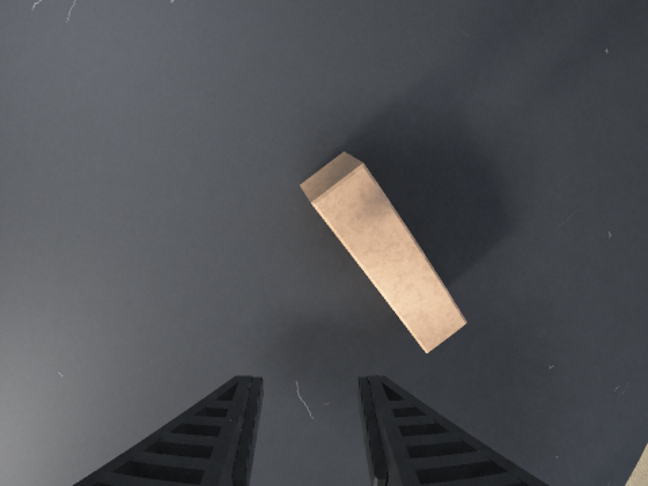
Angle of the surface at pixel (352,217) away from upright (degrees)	90 deg
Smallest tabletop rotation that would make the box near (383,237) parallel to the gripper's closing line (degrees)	53 deg
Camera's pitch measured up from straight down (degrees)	23 deg
